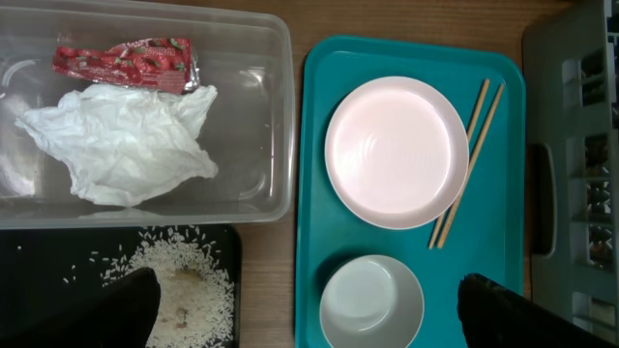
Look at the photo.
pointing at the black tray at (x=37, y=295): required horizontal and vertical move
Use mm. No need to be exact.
Roughly 292 millimetres left and 190 millimetres down.
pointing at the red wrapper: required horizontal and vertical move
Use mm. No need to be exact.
Roughly 167 millimetres left and 34 millimetres up.
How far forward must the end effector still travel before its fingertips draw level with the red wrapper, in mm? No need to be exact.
It's 267 millimetres.
